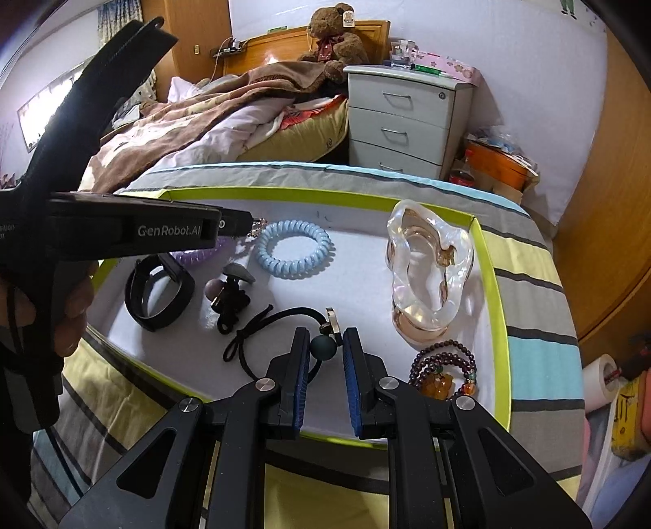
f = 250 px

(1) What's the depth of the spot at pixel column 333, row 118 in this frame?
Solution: 810 mm
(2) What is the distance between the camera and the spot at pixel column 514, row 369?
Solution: 114 mm
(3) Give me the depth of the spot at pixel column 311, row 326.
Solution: 144 mm
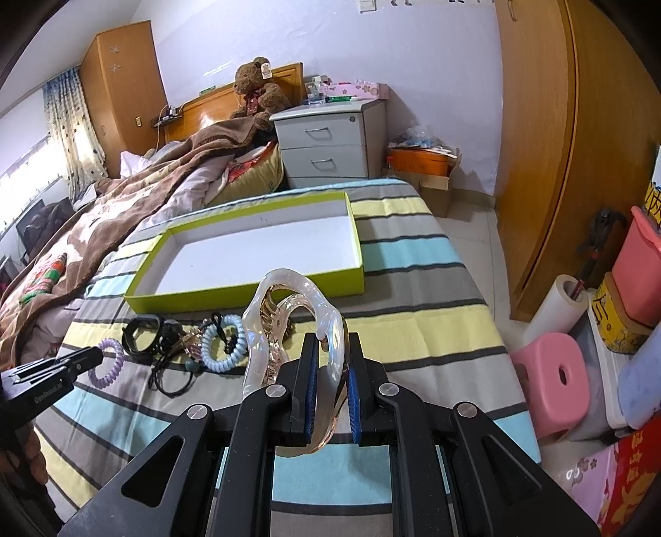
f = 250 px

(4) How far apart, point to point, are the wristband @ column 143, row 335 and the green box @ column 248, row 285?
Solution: 154 mm
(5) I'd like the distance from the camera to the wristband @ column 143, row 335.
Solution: 229 mm
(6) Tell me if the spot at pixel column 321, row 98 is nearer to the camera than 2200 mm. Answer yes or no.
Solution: Yes
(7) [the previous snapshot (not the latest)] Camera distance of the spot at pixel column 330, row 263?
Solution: 172 mm
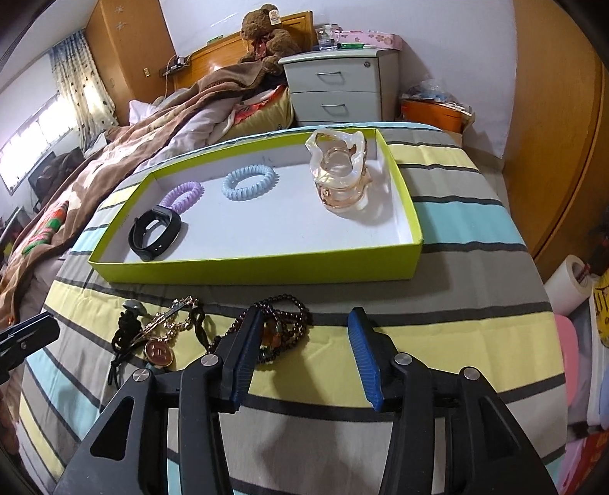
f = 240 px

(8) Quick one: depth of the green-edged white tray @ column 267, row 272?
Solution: 134 mm
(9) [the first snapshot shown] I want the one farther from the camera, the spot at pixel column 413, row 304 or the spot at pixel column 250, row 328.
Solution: The spot at pixel column 250, row 328
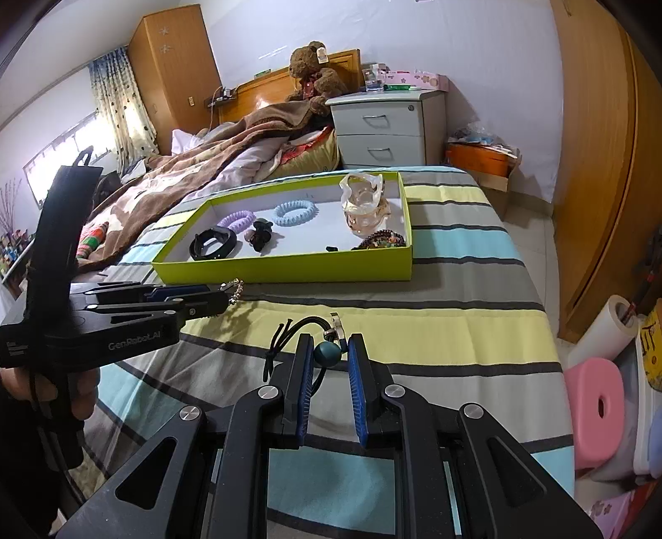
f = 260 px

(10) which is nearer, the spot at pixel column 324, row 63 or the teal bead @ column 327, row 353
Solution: The teal bead @ column 327, row 353
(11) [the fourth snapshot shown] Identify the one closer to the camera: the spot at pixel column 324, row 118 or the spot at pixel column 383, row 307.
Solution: The spot at pixel column 383, row 307
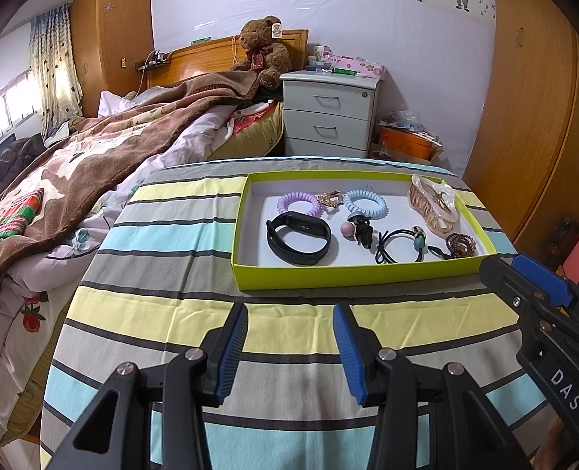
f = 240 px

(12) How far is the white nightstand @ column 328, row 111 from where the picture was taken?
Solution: 905 mm
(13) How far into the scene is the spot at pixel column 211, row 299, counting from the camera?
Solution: 196 mm
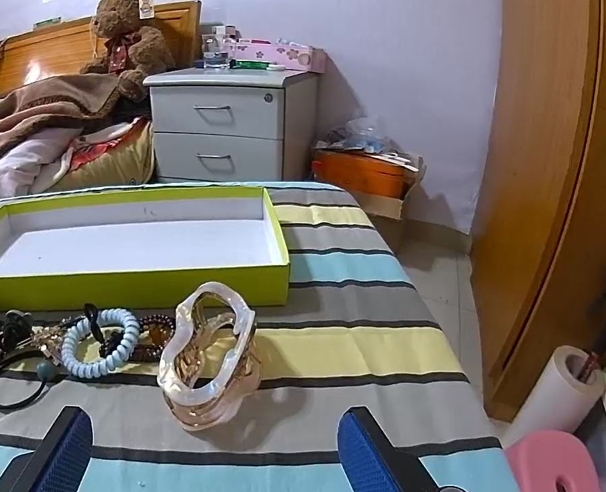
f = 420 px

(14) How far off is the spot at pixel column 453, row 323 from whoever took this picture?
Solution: 1138 mm
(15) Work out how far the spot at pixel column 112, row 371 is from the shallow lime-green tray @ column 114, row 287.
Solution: 66 mm
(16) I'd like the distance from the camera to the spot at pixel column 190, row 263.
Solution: 333 mm
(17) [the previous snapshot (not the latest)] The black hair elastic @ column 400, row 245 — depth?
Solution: 241 mm
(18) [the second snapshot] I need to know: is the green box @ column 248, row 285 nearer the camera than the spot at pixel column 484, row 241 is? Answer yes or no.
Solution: Yes
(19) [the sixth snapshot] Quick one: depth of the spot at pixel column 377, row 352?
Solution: 262 mm
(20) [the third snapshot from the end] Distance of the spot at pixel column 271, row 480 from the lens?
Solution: 105 mm
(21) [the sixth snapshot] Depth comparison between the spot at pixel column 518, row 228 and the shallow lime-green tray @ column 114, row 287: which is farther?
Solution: The spot at pixel column 518, row 228
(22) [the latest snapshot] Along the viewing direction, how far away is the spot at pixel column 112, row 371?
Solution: 220 mm
